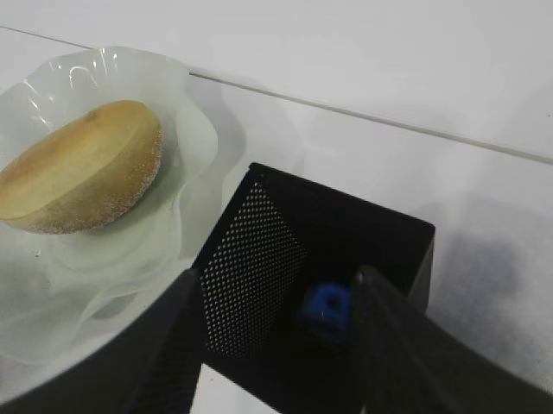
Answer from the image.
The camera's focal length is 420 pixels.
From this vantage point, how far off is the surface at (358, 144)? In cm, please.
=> around 28.6 cm
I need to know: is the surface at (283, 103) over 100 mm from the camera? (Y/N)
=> Y
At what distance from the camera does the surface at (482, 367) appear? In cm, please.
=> around 7.1 cm
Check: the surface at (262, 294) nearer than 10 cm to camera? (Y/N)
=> N
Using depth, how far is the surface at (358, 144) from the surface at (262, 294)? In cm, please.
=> around 13.0 cm
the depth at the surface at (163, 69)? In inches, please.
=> around 11.8 in
